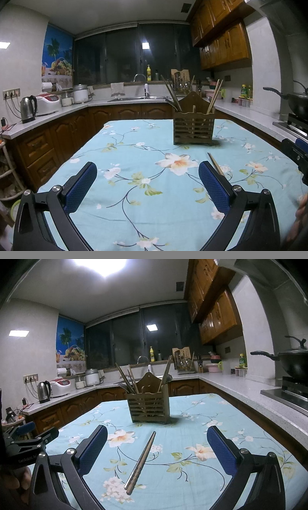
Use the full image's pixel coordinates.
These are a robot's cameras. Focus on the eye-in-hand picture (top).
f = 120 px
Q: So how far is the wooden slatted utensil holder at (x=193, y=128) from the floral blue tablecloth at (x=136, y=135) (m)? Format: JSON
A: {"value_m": 0.24}
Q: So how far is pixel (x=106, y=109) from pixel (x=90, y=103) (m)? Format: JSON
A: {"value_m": 0.41}
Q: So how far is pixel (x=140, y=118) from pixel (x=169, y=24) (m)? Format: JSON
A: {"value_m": 1.85}
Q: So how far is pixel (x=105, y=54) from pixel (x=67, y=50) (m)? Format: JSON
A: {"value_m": 0.79}
